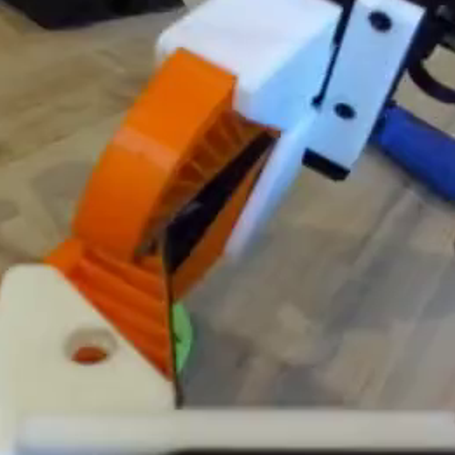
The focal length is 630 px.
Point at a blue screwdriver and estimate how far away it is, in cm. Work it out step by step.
Position in the image: (426, 152)
Endpoints: (421, 183), (452, 139)
Span in pixels = √((452 - 421)² + (183 - 139)²) = 54 px
Actual span ≈ 4.7 cm
Depth = focal length · actual span / span in pixels = 630 · 4.7 / 54 = 54.8 cm
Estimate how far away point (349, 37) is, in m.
0.19
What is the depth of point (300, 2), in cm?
18.5
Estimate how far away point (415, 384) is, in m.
0.38
